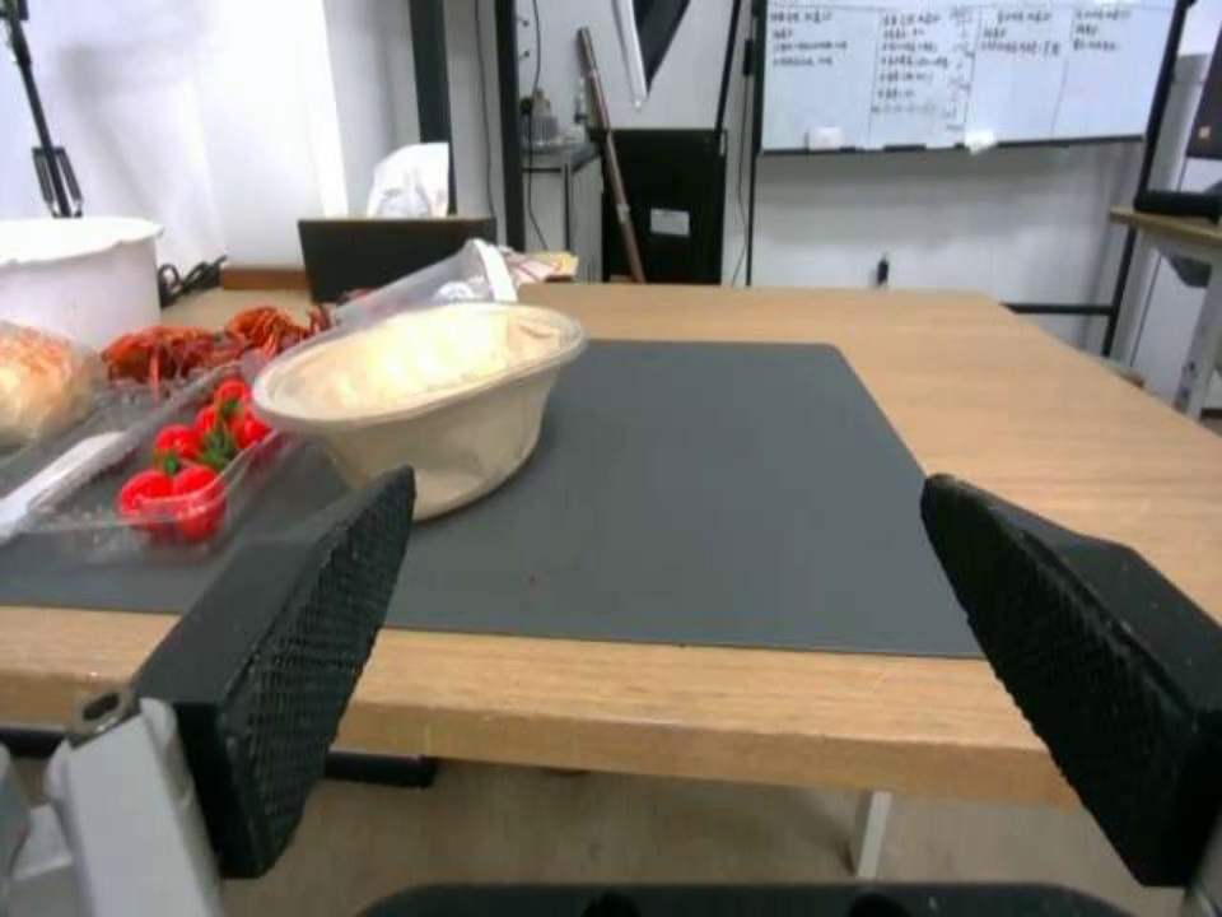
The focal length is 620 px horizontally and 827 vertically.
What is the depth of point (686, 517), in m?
0.357
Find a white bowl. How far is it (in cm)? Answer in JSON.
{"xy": [469, 431], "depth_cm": 33.0}
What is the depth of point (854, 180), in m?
2.670
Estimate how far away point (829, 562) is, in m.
0.318
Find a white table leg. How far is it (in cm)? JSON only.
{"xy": [863, 838], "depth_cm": 99.2}
